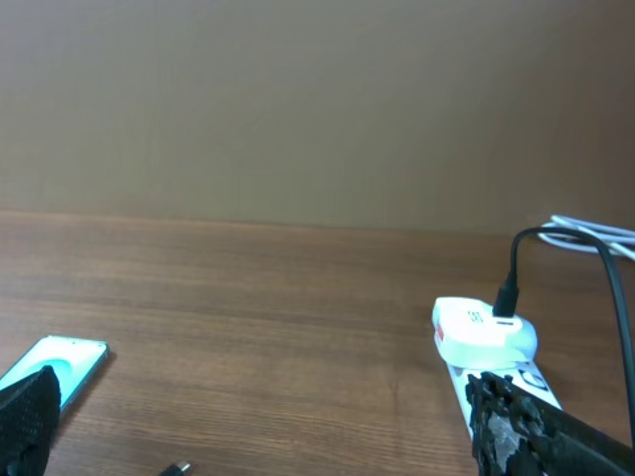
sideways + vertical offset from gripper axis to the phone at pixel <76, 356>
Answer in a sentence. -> Move the gripper 165 mm left and 174 mm down.
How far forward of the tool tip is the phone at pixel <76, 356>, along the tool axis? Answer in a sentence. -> That'd be 217 mm.
